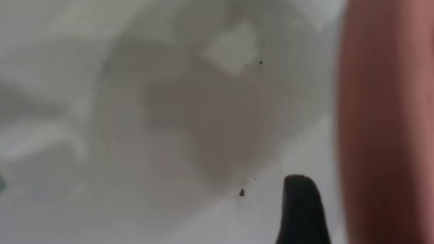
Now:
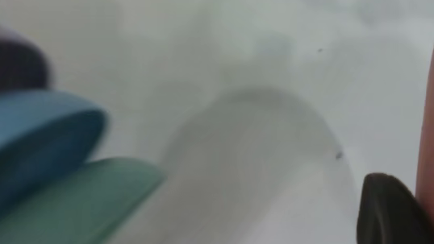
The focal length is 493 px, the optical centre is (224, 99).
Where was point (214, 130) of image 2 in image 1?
[105, 118]
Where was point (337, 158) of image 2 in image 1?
[240, 194]
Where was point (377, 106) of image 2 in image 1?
[300, 147]
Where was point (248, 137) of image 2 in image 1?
[145, 140]
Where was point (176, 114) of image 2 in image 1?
[59, 82]
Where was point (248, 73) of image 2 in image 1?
[171, 61]
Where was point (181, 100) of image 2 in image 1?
[72, 65]
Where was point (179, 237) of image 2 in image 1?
out of view
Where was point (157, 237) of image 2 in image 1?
out of view
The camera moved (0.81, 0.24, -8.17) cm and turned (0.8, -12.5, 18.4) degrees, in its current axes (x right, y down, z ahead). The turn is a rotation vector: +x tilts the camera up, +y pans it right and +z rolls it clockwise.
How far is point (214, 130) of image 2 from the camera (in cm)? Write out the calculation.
Match in image 1: (105, 118)
Lens distortion: small
Corrected for the turn = (105, 118) rotated by (-0.8, 12.5, -18.4) degrees = (226, 143)
Disparity in y = 143 - 130 = 13 px
Pixels from centre = 143 - 99 = 44 px
Depth = (focal length × move down - pixels from centre × move ahead) / disparity = (493 × 0.24 - 44 × (-8.17)) / 13 = (118.32 - (-359.48)) / 13 = 477.8 / 13 = 36.8 cm
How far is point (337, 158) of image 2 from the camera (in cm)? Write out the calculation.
Match in image 1: (240, 194)
Lens distortion: small
Corrected for the turn = (240, 194) rotated by (-0.8, 12.5, -18.4) degrees = (381, 177)
Disparity in x = 381 - 337 = 44 px
Pixels from centre = 381 - 224 = 157 px
Depth = (focal length × move right - pixels from centre × move ahead) / disparity = (493 × 0.81 - 157 × (-8.17)) / 44 = (399.33 - (-1282.69)) / 44 = 1682.02 / 44 = 38.2 cm
